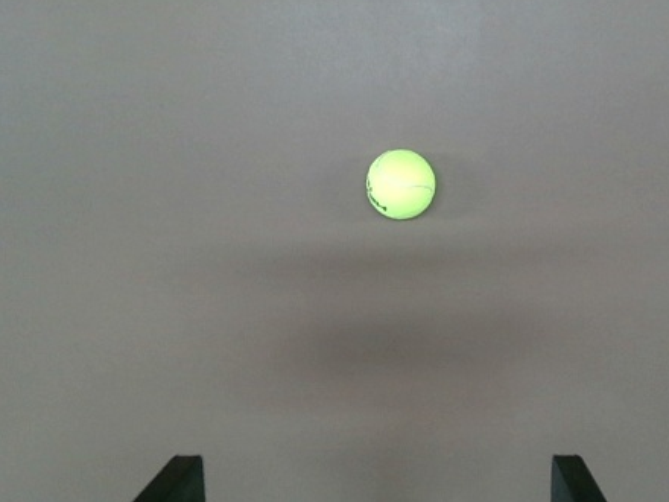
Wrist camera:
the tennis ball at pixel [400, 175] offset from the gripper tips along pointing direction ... 38 cm
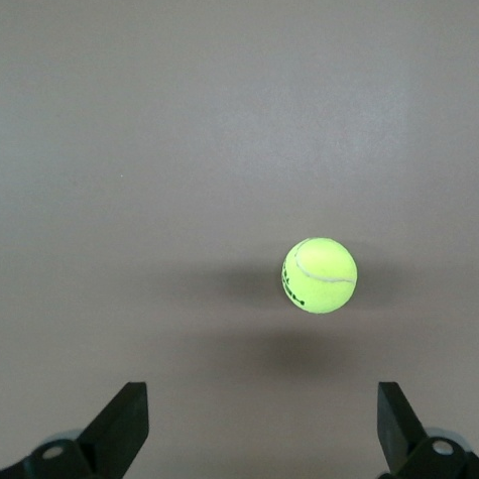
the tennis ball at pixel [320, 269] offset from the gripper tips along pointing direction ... 16 cm
